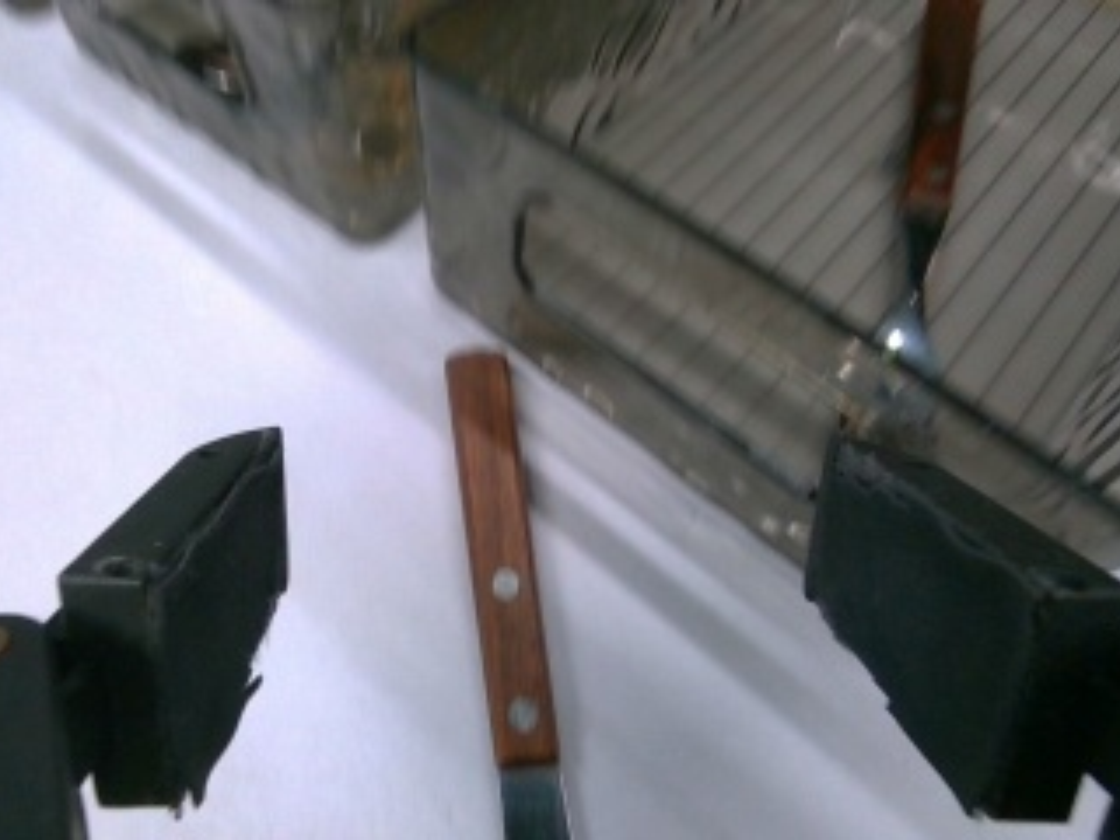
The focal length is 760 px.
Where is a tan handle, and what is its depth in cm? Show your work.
Pixel: (481, 390)
Endpoints: (475, 351), (528, 764)
Size in the image = √((528 − 475)² + (764 − 351)²) = 416 px
Physical size ≈ 9.4 cm
Depth = focal length × physical size / size in the image = 760 × 9.4 / 416 = 17.2 cm
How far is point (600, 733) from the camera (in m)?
0.157
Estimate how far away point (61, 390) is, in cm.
20.2
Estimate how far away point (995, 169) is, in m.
0.225
